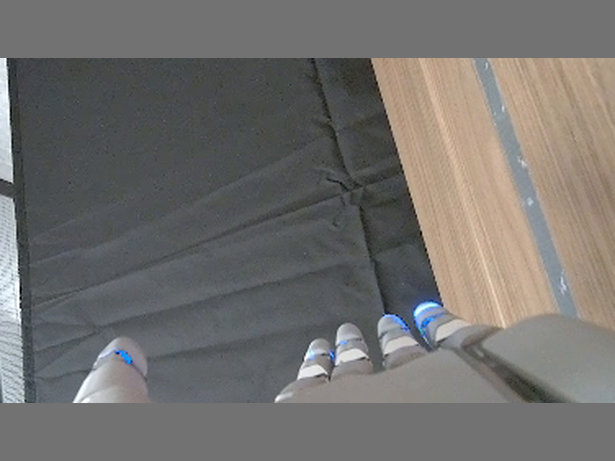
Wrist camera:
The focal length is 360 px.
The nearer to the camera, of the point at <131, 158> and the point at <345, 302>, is the point at <345, 302>.
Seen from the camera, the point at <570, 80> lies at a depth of 20.6 cm.
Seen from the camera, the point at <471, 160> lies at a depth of 32.8 cm.
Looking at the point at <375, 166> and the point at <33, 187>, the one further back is the point at <33, 187>.
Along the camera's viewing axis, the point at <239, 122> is 72.9 cm out.
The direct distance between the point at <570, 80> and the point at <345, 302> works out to 44.6 cm.
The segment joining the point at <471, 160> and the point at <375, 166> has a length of 32.0 cm.
